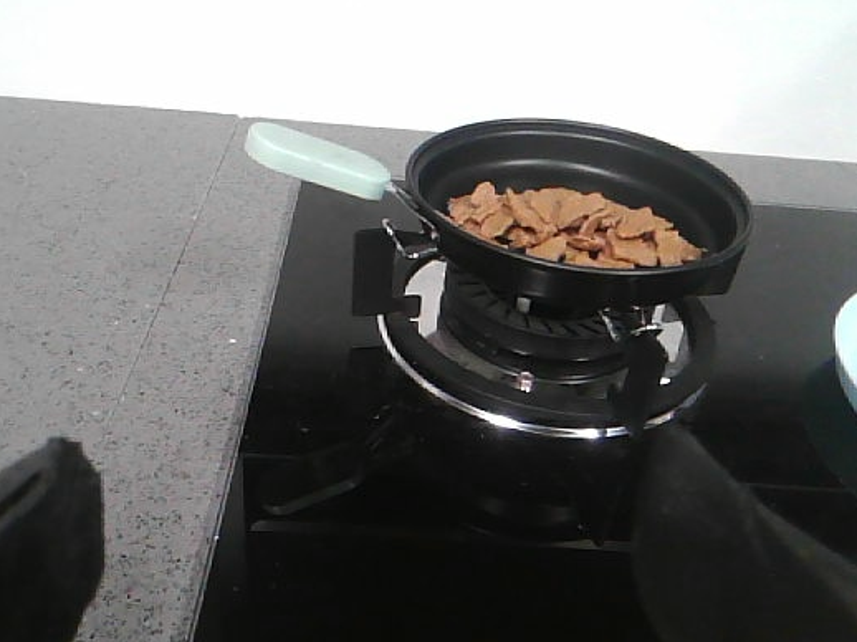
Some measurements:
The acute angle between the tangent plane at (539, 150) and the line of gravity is 33 degrees.
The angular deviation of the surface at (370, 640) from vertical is 90 degrees.
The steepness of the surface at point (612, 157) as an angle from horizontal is 55 degrees.
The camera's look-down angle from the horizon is 36 degrees.
